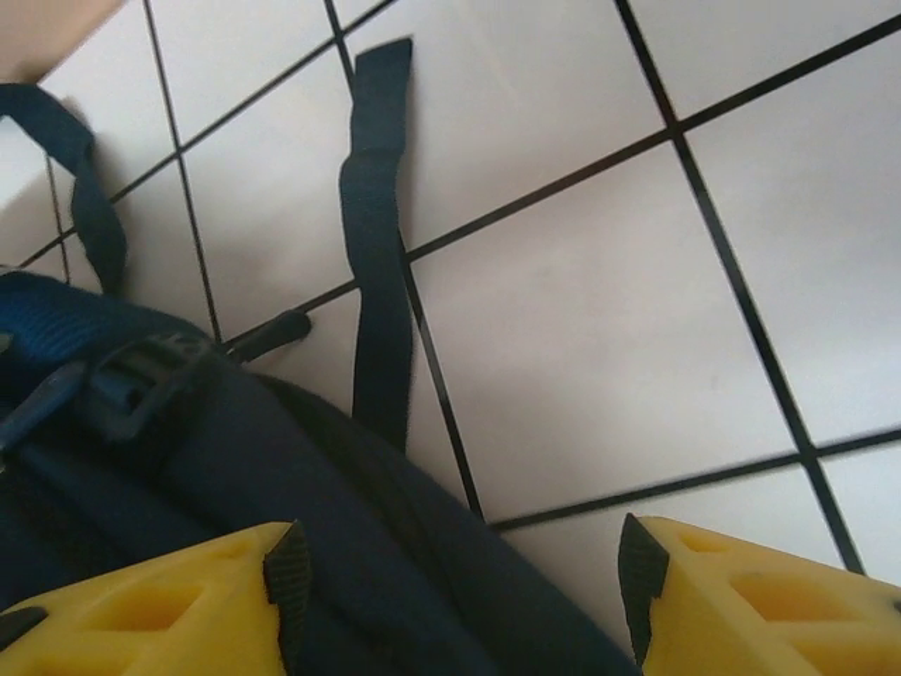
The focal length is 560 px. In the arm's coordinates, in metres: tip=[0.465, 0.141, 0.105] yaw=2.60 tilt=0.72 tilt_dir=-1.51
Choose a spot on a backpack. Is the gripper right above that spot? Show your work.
Backpack: at (145, 447)
Going straight down, the gripper lands at: (592, 481)
Gap right in the image ≈ -0.113 m
Gap up in the image ≈ 0.014 m
Image right, in the arm's axes = (cos(yaw), sin(yaw)) = (cos(2.60), sin(2.60)) = (-0.857, 0.516)
Image up, in the arm's axes = (-sin(yaw), cos(yaw)) = (-0.516, -0.857)
Move = gap right · image right + gap up · image up = -0.113 · (-0.857, 0.516) + 0.014 · (-0.516, -0.857) = (0.090, -0.070) m
Goal = tip + move = (0.465, 0.141) + (0.090, -0.070) = (0.555, 0.071) m
Length of the move = √(0.090² + (-0.070)²) = 0.114 m
Lined up (within 0.02 m)? 0.114 ≥ 0.02, so no
